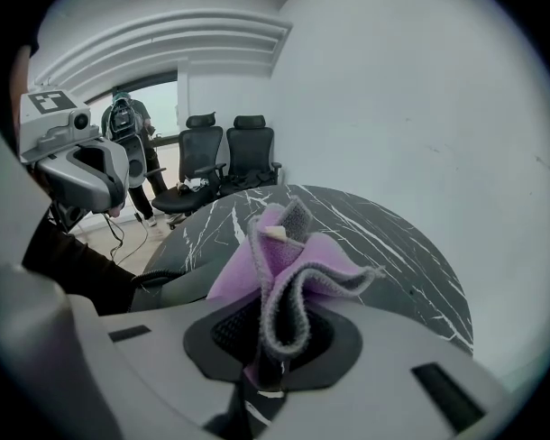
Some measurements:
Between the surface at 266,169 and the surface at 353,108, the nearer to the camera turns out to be the surface at 353,108.
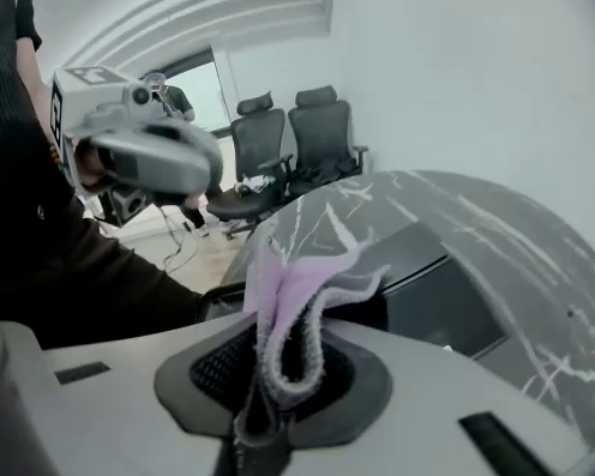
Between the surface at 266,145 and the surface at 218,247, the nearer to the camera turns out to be the surface at 266,145.
